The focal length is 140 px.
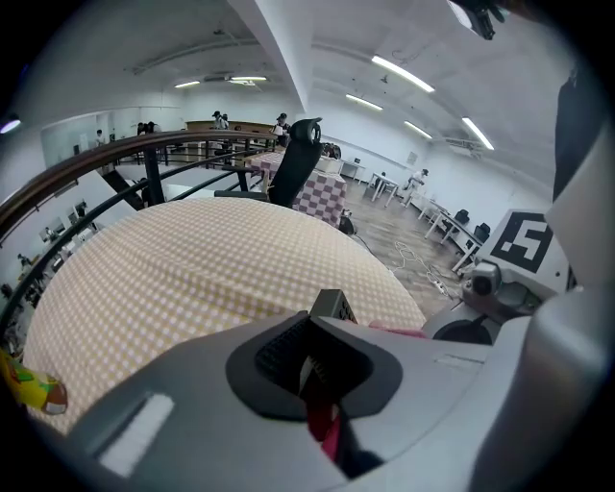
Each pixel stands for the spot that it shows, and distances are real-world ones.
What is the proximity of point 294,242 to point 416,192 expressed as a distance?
6.59 metres

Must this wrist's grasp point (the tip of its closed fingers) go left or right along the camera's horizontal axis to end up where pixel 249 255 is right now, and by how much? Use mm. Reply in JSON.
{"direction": "left", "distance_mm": 145}

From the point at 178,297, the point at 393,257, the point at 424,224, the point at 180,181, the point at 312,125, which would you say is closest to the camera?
the point at 178,297

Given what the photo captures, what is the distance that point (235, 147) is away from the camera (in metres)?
2.96

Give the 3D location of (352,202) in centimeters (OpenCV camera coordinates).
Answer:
(115.7, -110.3, 359.7)

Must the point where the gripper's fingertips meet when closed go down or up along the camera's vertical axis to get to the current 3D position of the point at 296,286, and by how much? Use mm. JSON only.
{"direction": "down", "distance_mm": 35}

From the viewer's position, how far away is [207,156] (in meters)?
2.67

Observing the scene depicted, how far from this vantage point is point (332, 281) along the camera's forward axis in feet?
1.09

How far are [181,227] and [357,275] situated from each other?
0.51 metres

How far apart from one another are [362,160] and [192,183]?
636.4cm

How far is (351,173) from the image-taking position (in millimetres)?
6105

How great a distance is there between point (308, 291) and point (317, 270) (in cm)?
6.7

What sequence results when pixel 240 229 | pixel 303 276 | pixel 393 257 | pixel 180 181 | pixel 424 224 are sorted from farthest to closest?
pixel 424 224
pixel 180 181
pixel 393 257
pixel 240 229
pixel 303 276

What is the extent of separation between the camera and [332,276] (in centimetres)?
34.5

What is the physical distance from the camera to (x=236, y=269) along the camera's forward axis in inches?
11.34

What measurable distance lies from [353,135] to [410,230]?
4765 millimetres

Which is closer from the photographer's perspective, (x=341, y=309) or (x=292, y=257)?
(x=341, y=309)

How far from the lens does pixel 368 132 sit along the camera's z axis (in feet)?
16.44

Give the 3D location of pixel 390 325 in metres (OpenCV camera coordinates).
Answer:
(0.186, 0.181, 0.276)

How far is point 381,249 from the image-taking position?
2141 millimetres

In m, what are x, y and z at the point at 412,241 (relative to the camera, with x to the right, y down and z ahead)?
(2.237, -0.065, 2.701)

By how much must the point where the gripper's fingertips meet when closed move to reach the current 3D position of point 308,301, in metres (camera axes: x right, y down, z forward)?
(-0.005, 0.059, 0.166)

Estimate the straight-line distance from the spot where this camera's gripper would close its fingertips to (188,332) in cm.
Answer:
21.6

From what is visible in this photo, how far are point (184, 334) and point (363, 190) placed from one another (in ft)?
19.16

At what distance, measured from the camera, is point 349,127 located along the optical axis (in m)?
5.00

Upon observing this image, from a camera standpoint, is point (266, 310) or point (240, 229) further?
point (240, 229)

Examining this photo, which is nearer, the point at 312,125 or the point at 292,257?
the point at 292,257
